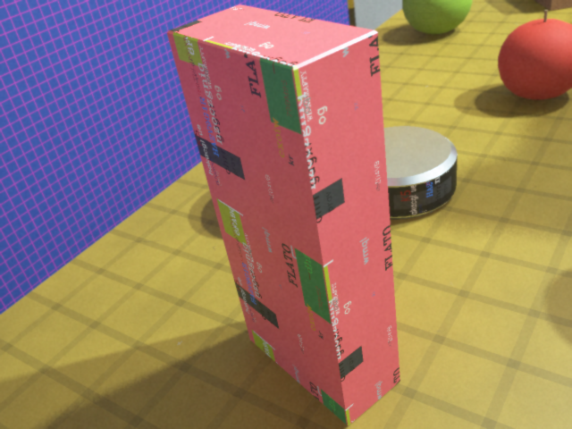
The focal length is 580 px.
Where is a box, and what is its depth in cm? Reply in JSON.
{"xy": [299, 191], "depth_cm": 21.2}
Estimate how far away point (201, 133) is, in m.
0.256
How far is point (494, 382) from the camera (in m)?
0.290
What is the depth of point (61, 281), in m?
0.416
